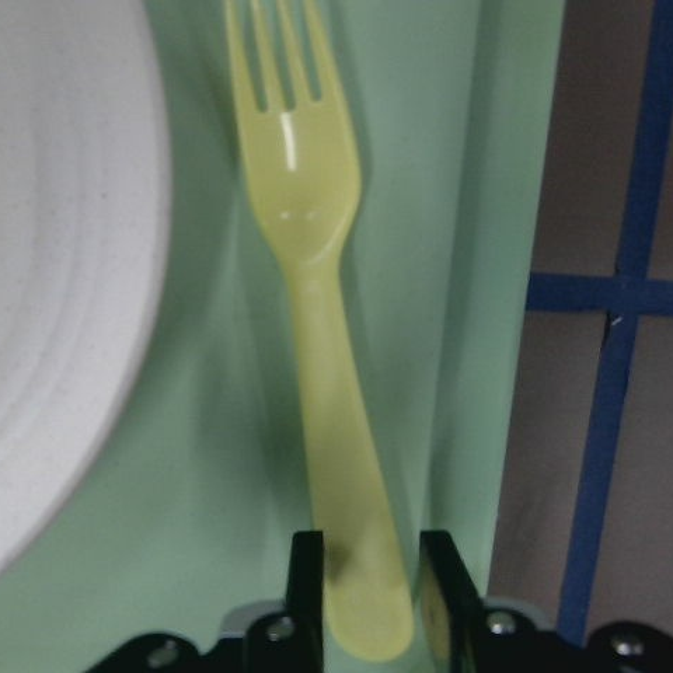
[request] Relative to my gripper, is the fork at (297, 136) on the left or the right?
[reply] Left.
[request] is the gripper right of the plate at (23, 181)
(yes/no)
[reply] Yes.
